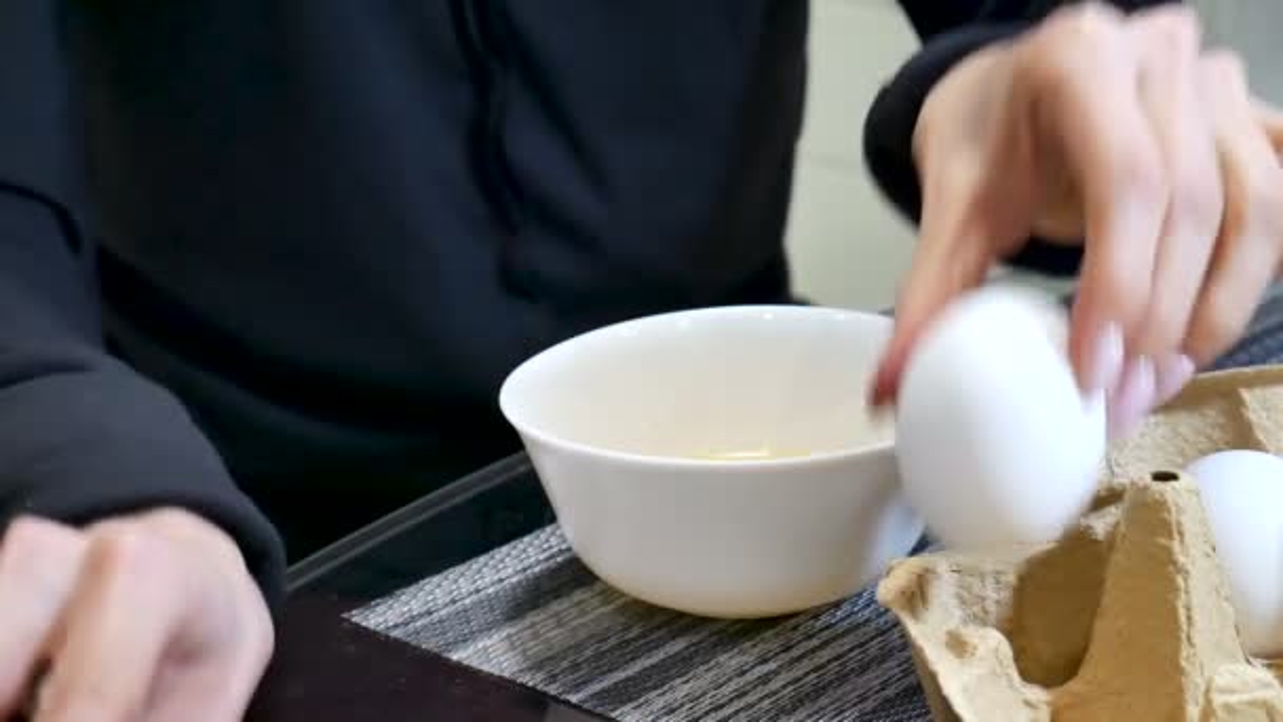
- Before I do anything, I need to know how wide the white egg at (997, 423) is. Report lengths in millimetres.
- Roughly 48 mm
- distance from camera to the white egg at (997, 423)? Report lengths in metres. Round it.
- Roughly 0.52 m
